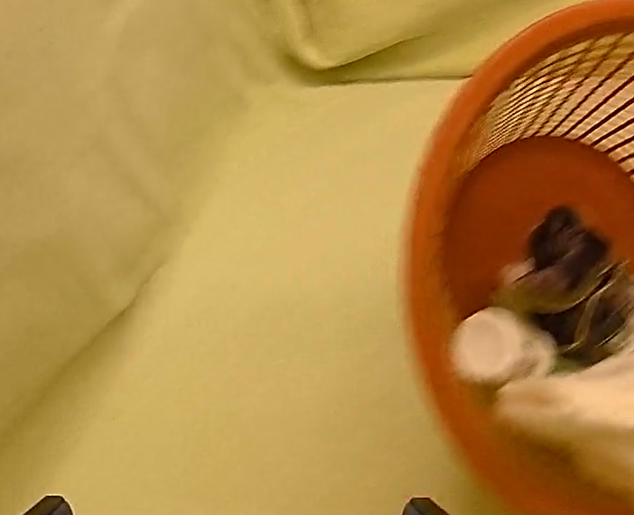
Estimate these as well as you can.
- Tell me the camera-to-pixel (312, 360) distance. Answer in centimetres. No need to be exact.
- 45 cm
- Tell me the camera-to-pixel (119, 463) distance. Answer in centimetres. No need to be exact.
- 40 cm
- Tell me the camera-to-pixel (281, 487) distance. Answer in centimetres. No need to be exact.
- 37 cm
